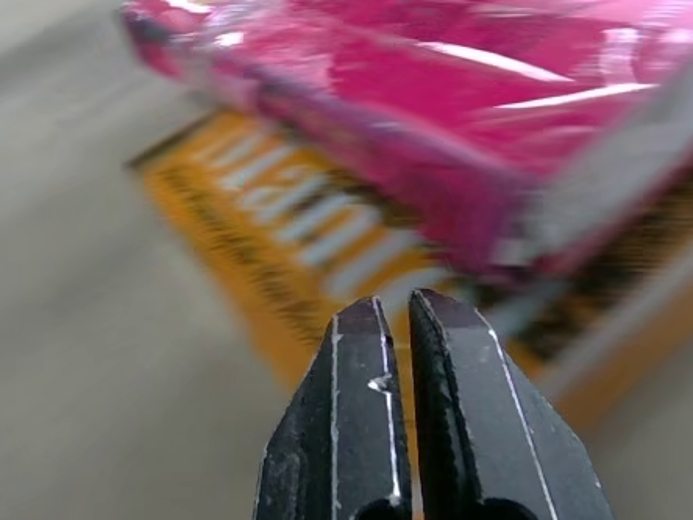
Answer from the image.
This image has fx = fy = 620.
Measured in 3D, the distance from point [194, 297] to point [398, 19] is 96 millimeters.
From the look of it, point [180, 53] is 202 millimeters from the camera.
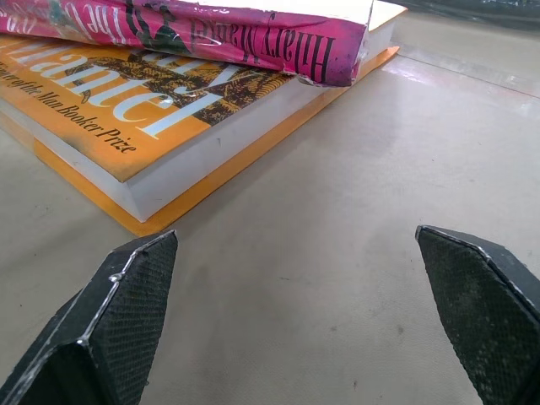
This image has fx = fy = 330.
Measured in 3D, the distance from point [472, 204] to point [137, 157] is 130 millimeters.
From the look of it, point [149, 275] is 82 millimeters from the camera.
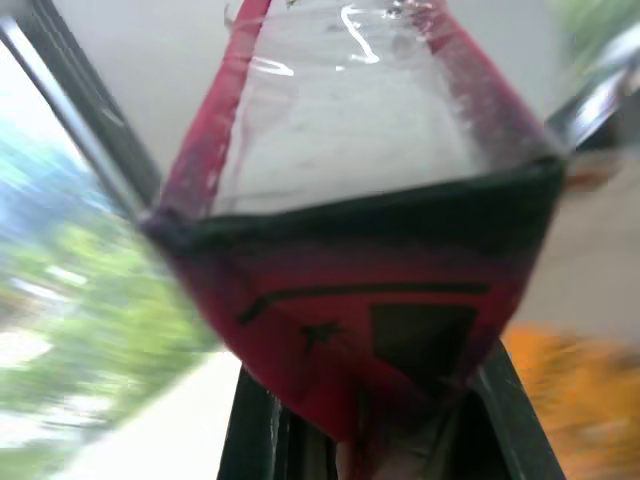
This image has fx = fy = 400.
Measured in 3D, the distance from point [480, 447] to point [532, 240] is 34 millimeters.
From the look of it, point [492, 260] is 59 millimeters from the camera.
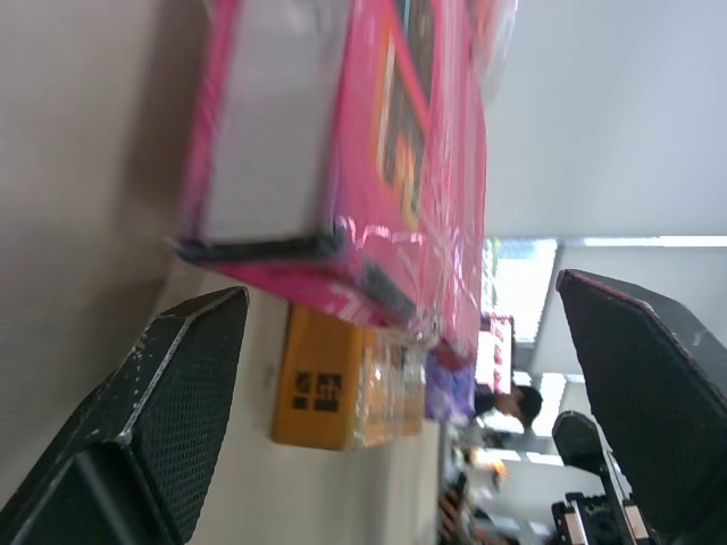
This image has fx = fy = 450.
Measured in 3D, the distance from point [58, 341] to point [190, 527] is 40 millimeters.
From the look of it, point [222, 183] is 75 millimeters from the camera.
